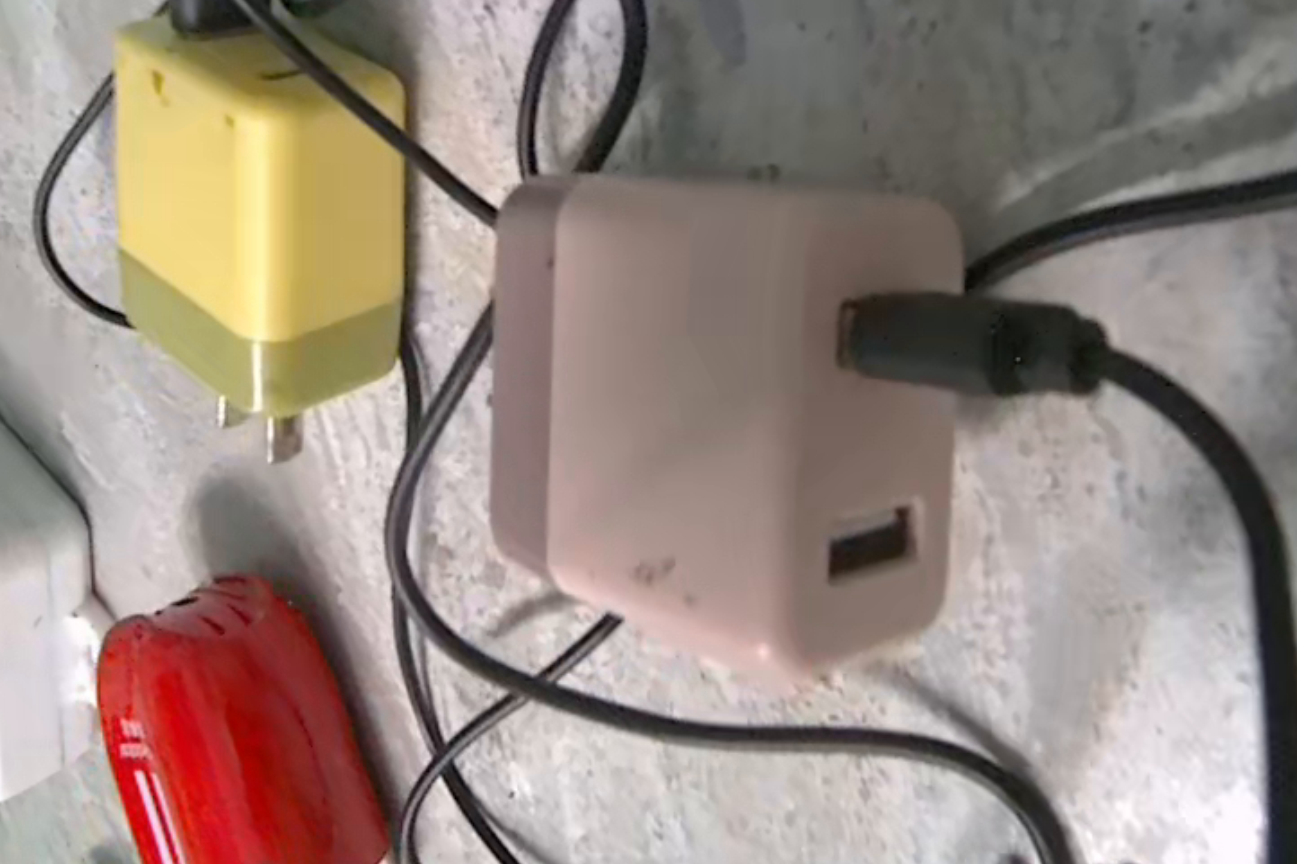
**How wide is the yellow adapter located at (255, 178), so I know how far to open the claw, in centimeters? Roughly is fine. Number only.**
4

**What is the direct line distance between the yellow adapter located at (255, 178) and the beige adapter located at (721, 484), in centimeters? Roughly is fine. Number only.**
8

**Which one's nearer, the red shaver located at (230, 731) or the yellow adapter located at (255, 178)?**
yellow adapter

